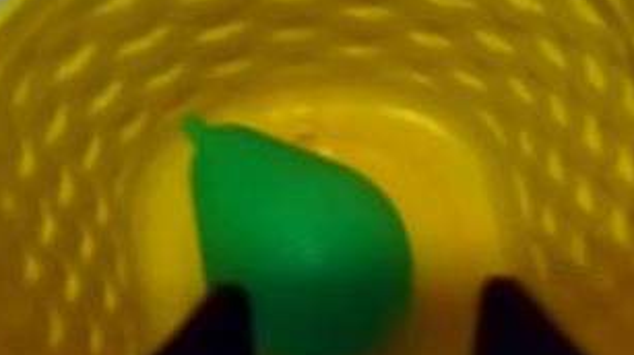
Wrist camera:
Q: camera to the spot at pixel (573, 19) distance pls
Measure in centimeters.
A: 21.5
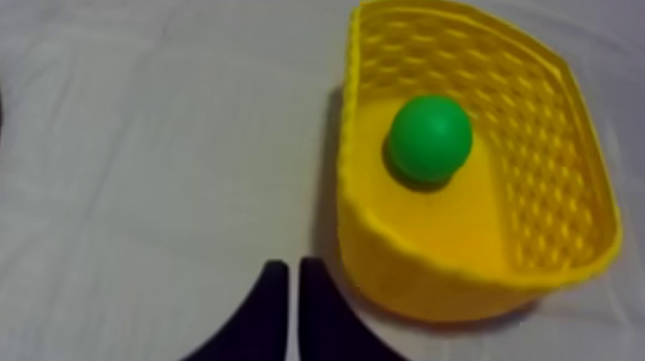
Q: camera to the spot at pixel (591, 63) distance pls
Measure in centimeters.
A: 52.0
